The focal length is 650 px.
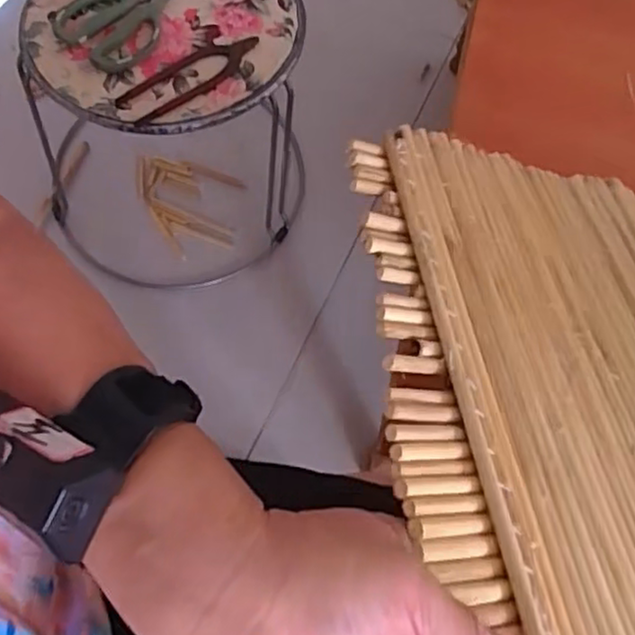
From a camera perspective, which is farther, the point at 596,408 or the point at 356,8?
the point at 356,8

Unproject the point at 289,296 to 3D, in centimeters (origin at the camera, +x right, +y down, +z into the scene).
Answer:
(-4.0, -3.9, 83.0)

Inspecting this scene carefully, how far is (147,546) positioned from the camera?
10.33 inches

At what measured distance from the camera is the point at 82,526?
9.25 inches

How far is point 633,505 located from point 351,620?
191 mm

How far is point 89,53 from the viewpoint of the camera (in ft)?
1.86

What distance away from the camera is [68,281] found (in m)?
0.31

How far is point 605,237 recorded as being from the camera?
50.0 cm

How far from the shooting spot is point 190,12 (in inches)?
23.86

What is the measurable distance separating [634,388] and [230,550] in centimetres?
28.1

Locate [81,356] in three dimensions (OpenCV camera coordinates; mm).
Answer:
(-106, 13, 291)

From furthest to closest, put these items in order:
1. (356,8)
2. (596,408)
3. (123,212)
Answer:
(356,8) > (123,212) > (596,408)

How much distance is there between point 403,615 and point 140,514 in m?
0.10

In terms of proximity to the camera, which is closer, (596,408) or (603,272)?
(596,408)

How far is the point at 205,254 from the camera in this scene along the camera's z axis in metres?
0.86

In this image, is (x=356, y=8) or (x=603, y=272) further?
(x=356, y=8)

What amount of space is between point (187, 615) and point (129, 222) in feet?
2.73

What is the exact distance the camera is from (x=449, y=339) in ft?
1.14

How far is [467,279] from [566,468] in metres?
0.10

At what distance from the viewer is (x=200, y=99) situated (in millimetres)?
566

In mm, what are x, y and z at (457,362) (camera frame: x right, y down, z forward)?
(66, 15, 344)

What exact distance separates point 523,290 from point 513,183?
9.2 cm

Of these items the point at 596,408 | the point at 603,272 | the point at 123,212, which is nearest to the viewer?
the point at 596,408
